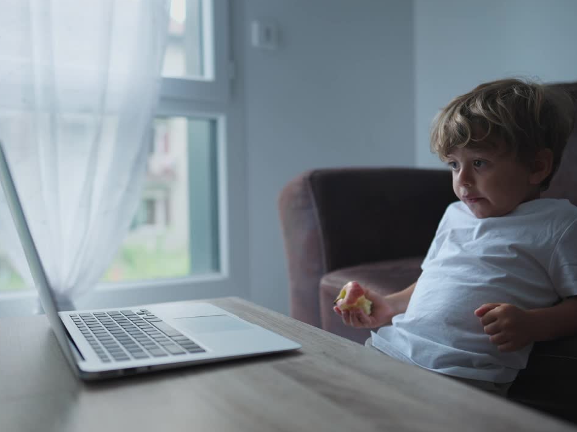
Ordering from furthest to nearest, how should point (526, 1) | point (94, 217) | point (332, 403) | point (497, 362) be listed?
point (526, 1)
point (94, 217)
point (497, 362)
point (332, 403)

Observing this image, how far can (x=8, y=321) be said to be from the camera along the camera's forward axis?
0.86 m

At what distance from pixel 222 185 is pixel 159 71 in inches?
20.0

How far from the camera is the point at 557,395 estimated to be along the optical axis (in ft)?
2.65

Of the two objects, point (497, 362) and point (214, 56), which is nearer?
point (497, 362)

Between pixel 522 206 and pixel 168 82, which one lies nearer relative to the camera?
pixel 522 206

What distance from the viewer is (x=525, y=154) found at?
93cm

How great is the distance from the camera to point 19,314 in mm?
1879

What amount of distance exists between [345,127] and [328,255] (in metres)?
1.09

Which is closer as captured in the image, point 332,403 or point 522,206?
point 332,403

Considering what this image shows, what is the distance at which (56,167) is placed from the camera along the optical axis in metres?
1.77

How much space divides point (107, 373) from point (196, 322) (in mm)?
229

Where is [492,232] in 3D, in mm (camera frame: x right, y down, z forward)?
(341, 27, 932)

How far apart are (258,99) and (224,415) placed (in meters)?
1.90

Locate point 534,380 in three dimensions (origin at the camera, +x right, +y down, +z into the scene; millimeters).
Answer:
(365, 244, 830)

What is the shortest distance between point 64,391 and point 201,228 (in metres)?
1.81

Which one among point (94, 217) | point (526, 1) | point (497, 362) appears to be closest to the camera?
point (497, 362)

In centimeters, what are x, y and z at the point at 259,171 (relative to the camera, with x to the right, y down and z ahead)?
(-12, -18, 226)

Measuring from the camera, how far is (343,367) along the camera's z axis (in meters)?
0.56

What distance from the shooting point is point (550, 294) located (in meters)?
0.86

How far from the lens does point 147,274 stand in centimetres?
222

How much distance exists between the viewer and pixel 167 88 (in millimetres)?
2067

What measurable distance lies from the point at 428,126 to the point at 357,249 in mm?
1262
